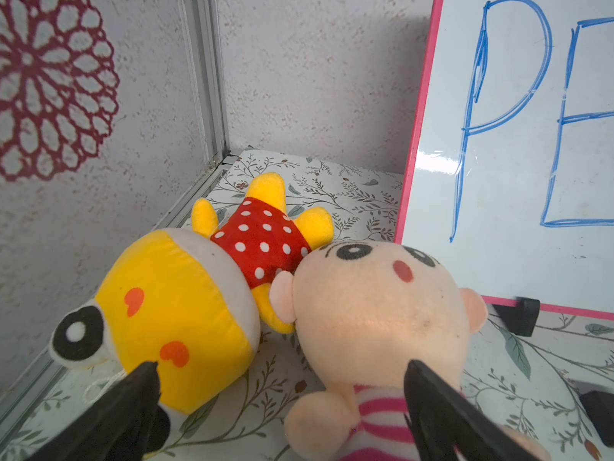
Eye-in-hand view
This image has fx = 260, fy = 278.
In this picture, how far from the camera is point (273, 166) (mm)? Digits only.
416
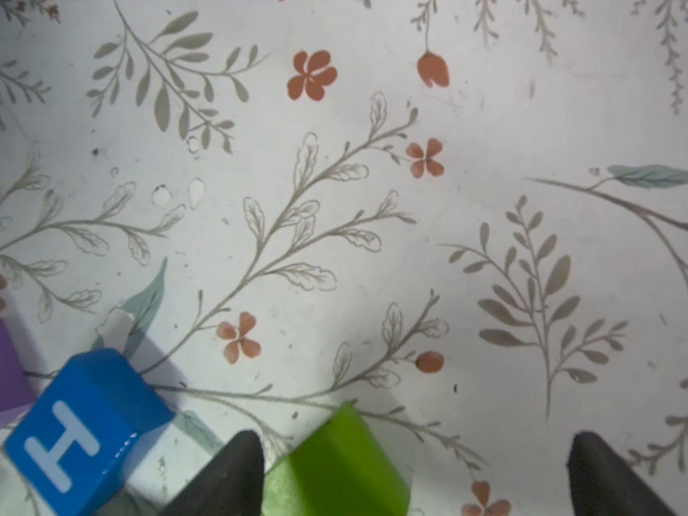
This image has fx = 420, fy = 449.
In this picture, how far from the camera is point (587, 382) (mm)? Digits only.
108
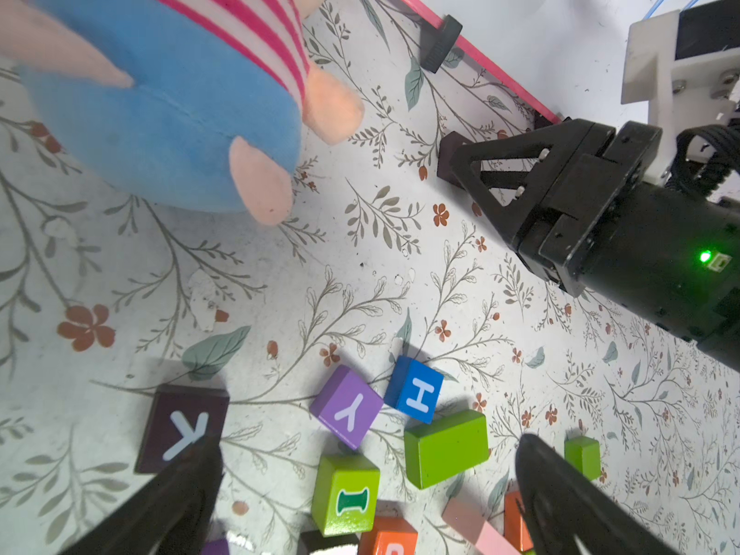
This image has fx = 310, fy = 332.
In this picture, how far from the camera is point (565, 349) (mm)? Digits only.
284
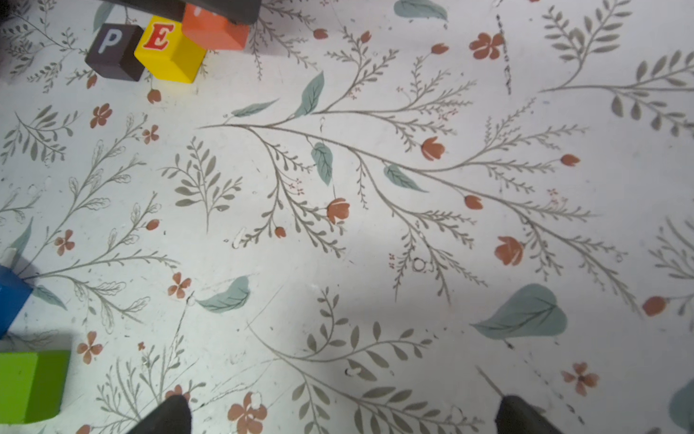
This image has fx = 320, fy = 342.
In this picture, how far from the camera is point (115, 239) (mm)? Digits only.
177
